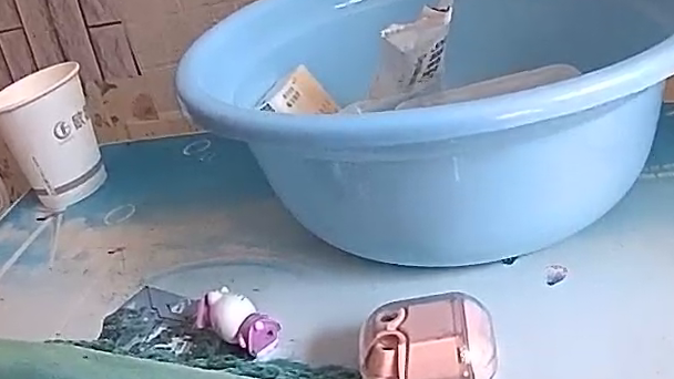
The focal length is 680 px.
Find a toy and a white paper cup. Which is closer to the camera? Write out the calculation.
Toy: at (222, 309), depth ~ 27.3 cm
White paper cup: at (43, 119), depth ~ 39.2 cm
Depths: 27.3 < 39.2
Closer to the camera: toy
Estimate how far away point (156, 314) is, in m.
0.313
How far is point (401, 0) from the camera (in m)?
0.415
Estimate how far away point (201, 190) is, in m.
0.409
